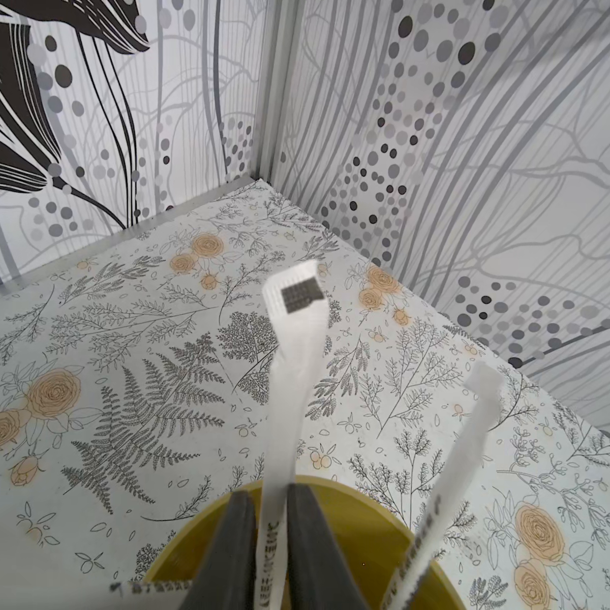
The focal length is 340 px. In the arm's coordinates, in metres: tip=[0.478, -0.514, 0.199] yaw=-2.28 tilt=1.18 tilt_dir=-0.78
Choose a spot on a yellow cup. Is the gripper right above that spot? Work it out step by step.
Yellow cup: pixel (373, 524)
Going straight down, the gripper lands at: (266, 501)
Gap right in the picture ≈ 0.043 m
Gap up in the picture ≈ 0.002 m
Picture right, in the arm's axes = (cos(yaw), sin(yaw)) = (cos(-2.28), sin(-2.28)) = (-0.651, -0.759)
Picture up, in the arm's axes = (-sin(yaw), cos(yaw)) = (0.759, -0.651)
Move = gap right × picture right + gap up × picture up = 0.043 × (-0.651, -0.759) + 0.002 × (0.759, -0.651) = (-0.026, -0.034) m
Target = tip + move = (0.478, -0.514) + (-0.026, -0.034) = (0.452, -0.548) m
Length of the move = √((-0.026)² + (-0.034)²) = 0.043 m
Lined up (within 0.02 m)? 0.043 ≥ 0.02, so no
